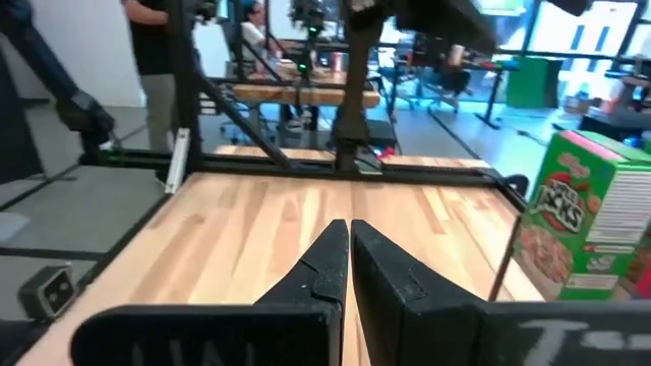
**please estimate depth for the spot at pixel x=538, y=58
Give it in feet. Roughly is fine.**
12 feet

**how far away is the spot at pixel x=90, y=38 from the camera in this shot
Give it in feet. Roughly is fine.**
10 feet

**The spot at pixel x=374, y=234 is it farther from camera than the spot at pixel x=541, y=285?**
No

**I need the depth offset of the spot at pixel x=532, y=144 relative to the spot at pixel x=165, y=169, please. Give it in feet. Roughly is fine.**
8 feet

**Is the separation between the spot at pixel x=568, y=70 and the camera under 5 feet?**
No

